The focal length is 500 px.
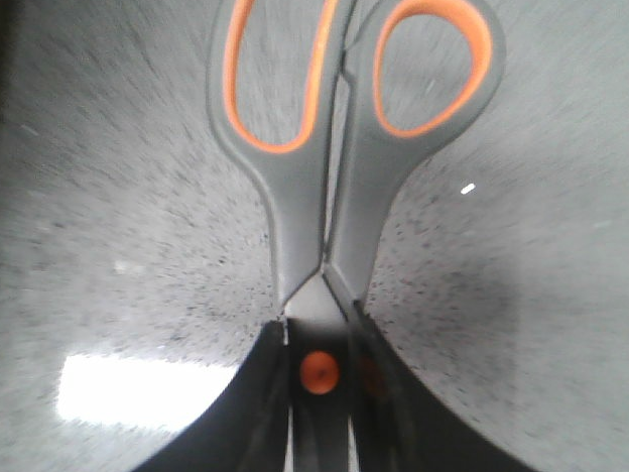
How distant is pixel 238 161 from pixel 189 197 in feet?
0.549

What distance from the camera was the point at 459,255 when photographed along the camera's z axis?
27.2 centimetres

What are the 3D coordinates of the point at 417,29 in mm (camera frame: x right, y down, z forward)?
(59, -117, 282)

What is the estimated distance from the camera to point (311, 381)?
0.366 ft

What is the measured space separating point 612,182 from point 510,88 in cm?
7.7

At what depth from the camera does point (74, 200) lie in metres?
0.266

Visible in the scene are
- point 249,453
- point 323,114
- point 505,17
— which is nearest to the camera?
point 249,453

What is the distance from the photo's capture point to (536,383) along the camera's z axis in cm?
26.7

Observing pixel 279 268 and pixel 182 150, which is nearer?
pixel 279 268

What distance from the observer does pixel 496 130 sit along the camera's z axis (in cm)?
28.0

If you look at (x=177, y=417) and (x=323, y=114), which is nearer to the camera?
(x=323, y=114)

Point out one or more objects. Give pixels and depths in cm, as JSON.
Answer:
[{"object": "scissors", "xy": [327, 195], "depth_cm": 11.3}]

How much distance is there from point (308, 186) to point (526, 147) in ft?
0.694

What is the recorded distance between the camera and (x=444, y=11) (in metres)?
0.117

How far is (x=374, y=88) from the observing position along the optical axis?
0.111m

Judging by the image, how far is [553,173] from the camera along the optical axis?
0.279 meters

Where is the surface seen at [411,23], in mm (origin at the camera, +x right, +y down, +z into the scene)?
(55, -121, 282)

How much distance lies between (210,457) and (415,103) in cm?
24.7
